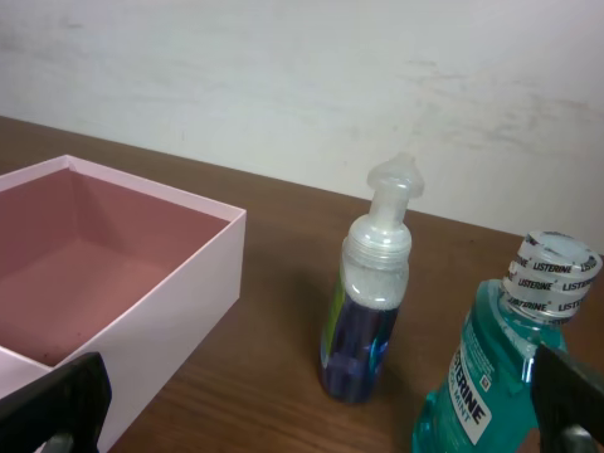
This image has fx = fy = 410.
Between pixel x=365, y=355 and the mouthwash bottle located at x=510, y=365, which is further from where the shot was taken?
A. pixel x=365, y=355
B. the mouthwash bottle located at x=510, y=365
A
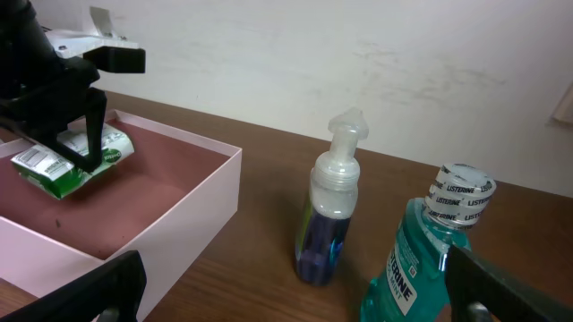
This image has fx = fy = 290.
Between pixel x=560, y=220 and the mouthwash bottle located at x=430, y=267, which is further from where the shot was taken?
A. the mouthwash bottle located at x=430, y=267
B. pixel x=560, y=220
B
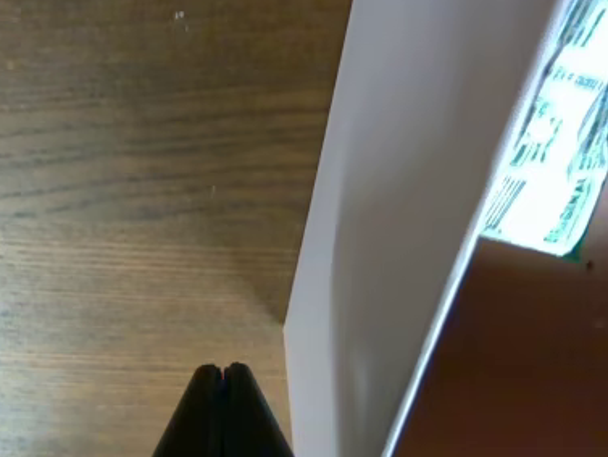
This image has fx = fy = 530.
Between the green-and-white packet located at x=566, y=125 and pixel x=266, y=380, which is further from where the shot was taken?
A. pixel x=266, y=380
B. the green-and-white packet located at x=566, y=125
A
